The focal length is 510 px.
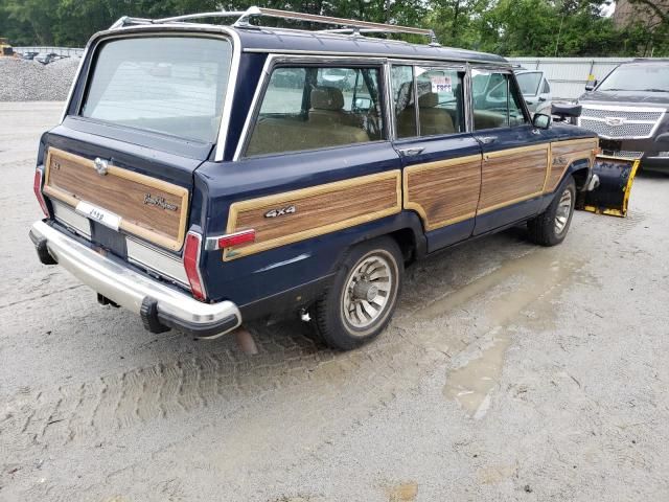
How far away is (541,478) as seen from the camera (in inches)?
98.7

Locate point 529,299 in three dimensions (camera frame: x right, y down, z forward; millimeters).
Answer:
(1677, 418, 4395)

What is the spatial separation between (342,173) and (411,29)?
160 cm

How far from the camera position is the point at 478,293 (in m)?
4.48

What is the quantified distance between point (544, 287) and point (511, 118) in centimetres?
155

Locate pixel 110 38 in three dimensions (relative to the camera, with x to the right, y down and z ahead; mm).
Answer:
(-1508, -1430, 3436)

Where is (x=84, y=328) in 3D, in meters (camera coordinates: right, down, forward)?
(-1.79, 0.56, 3.65)

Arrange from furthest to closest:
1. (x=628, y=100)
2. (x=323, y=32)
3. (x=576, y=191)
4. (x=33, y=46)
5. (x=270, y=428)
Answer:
(x=33, y=46), (x=628, y=100), (x=576, y=191), (x=323, y=32), (x=270, y=428)

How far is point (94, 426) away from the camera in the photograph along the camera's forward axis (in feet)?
8.98

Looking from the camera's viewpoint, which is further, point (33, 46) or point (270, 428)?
point (33, 46)

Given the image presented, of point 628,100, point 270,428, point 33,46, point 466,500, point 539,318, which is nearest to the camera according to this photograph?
point 466,500

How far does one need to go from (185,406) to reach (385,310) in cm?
152

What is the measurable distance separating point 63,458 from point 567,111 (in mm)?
5142

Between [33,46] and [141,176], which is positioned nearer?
[141,176]

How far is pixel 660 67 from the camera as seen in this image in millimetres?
9938

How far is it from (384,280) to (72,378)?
2.10 metres

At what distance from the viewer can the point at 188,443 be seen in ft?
8.71

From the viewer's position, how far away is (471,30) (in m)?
30.2

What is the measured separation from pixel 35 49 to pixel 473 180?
216ft

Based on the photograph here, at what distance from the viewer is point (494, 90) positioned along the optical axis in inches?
177

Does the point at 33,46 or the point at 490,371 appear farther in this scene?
the point at 33,46

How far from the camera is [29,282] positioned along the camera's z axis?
4.29 m

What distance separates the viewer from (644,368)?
11.2ft
